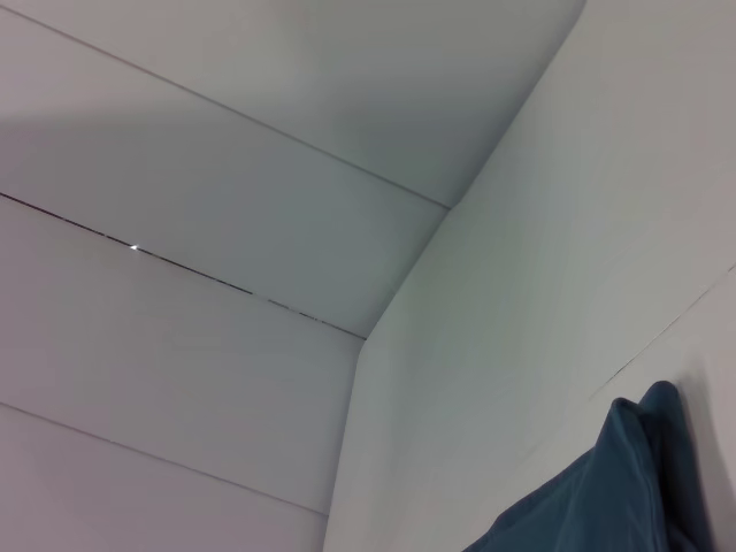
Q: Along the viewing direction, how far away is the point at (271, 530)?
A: It's about 43.0 in away.
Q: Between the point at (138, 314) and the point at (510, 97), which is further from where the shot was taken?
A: That would be the point at (138, 314).
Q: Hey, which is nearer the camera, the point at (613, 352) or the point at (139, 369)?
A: Going with the point at (613, 352).
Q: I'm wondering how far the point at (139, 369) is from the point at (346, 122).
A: About 21.3 in.
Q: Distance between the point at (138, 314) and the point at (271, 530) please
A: Approximately 17.8 in.
